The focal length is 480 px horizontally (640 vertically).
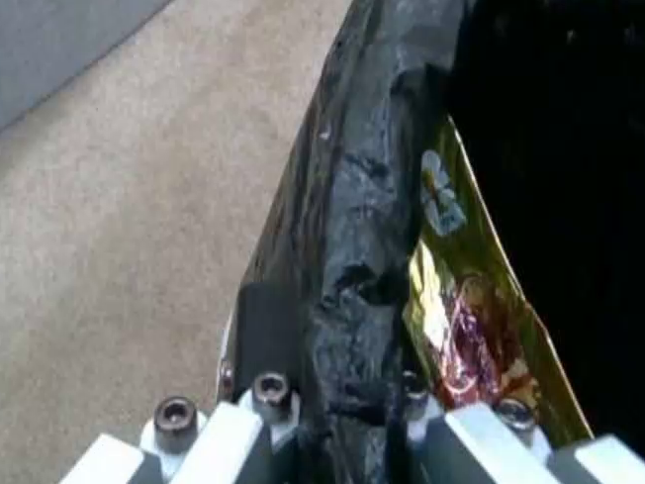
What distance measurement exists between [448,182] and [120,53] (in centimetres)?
50.8

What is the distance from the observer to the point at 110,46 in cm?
58.6

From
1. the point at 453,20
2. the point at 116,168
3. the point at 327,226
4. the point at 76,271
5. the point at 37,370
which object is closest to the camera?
the point at 327,226

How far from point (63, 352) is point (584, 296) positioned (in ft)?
1.350

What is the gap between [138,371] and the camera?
433mm

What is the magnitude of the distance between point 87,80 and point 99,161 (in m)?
0.098

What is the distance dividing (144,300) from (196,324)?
5.5cm

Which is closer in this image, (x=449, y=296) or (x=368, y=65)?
(x=368, y=65)

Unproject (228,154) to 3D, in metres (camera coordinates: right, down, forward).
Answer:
(-0.112, -0.077, 0.566)

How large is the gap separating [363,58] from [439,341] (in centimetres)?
14.1

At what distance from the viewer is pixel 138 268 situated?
47.7 centimetres

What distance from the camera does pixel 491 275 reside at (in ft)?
0.731

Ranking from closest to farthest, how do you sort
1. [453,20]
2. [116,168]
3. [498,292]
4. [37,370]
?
1. [453,20]
2. [498,292]
3. [37,370]
4. [116,168]

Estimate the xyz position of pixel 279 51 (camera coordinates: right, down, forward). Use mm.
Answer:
(-59, -192, 659)

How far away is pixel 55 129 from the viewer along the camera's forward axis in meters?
0.524

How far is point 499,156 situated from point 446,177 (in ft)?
0.151

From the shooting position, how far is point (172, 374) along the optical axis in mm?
440

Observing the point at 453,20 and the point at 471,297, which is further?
the point at 471,297

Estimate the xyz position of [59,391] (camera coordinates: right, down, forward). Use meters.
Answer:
(-0.237, 0.101, 0.407)

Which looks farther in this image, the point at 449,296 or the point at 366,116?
the point at 449,296

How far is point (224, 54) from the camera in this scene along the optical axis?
634 mm

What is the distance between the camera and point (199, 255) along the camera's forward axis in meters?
0.501

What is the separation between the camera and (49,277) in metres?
0.449
